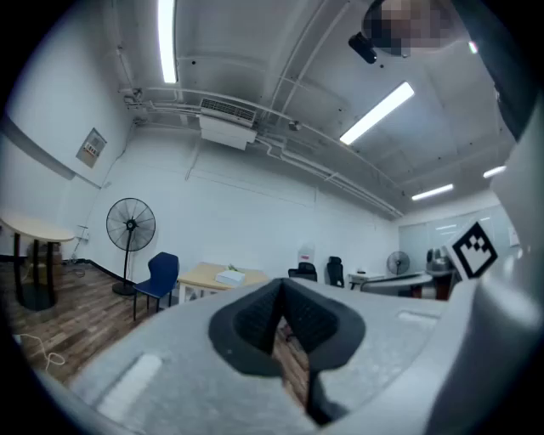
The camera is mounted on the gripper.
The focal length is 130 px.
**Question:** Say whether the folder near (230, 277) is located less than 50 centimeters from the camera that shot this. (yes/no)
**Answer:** No.

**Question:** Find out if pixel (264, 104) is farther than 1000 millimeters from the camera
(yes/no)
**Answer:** Yes.

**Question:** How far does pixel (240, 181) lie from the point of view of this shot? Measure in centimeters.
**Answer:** 223.1 centimeters.

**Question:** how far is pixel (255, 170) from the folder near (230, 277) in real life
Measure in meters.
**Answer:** 1.927 meters.

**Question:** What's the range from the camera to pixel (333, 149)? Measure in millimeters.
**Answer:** 2642 millimeters.

